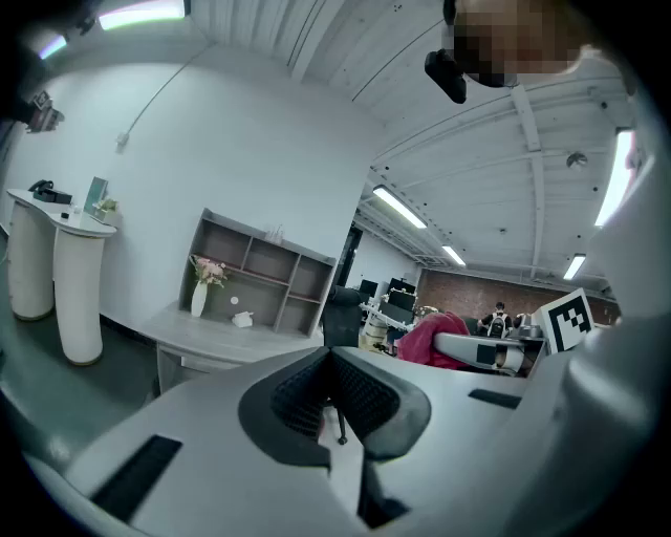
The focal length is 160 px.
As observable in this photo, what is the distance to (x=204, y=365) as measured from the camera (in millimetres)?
498

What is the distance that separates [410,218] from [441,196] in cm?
64.4

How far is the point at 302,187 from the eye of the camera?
1.063 m

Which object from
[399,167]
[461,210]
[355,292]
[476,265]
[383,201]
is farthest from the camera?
[476,265]

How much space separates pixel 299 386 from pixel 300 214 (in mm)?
1123

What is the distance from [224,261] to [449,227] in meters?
3.812

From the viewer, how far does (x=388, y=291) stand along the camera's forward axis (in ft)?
16.017

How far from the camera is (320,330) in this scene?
130.2 centimetres

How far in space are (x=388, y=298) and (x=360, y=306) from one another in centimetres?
189.3

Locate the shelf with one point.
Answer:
(264, 274)

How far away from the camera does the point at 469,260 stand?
13.106 feet

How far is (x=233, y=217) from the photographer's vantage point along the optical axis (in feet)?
2.898

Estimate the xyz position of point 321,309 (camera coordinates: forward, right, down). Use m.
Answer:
(1.193, -0.099, 0.324)

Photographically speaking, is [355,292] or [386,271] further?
[386,271]

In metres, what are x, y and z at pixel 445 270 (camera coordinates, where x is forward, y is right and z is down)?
(4.851, 3.852, 0.075)

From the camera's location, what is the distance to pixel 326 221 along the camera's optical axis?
1177 millimetres

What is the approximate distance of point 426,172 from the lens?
1807mm

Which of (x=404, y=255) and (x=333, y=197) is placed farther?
(x=404, y=255)
